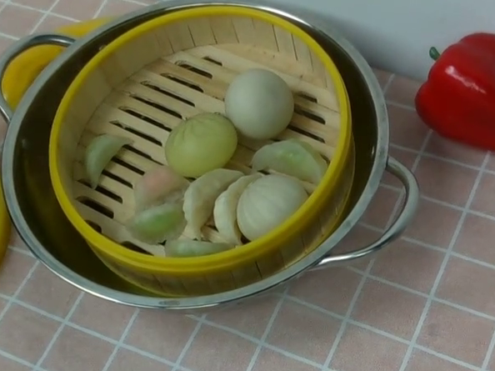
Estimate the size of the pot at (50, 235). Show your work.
True size ≈ 27.5 cm
Edge pixels: (7, 201), (384, 103)
Size in the image = √((384 - 7)² + (201 - 103)²) = 390 px
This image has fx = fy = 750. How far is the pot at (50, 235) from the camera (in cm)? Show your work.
Distance = focal length · true size / size in the image = 750 · 27.5 / 390 = 52.9 cm
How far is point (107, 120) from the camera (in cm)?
60.1
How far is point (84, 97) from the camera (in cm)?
57.9
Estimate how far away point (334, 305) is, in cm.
54.1
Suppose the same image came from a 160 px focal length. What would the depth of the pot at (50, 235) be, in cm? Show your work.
Distance = focal length · true size / size in the image = 160 · 27.5 / 390 = 11.3 cm
